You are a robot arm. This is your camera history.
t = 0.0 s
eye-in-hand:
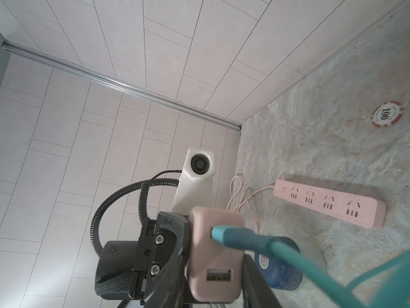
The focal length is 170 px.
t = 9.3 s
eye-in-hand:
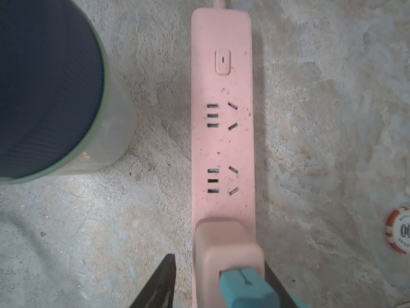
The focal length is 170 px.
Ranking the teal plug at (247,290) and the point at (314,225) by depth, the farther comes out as the point at (314,225).
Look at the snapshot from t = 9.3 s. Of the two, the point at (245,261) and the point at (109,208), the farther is the point at (109,208).
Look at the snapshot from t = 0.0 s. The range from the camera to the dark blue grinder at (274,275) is 28.8 centimetres.
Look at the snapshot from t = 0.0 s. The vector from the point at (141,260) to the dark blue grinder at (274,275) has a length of 23.5 centimetres.
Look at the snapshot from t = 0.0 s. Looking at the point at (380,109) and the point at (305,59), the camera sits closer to the point at (380,109).
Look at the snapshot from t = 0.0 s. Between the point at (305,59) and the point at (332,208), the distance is 36.3 centimetres.
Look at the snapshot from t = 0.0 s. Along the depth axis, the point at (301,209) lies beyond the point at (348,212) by 12.3 centimetres.
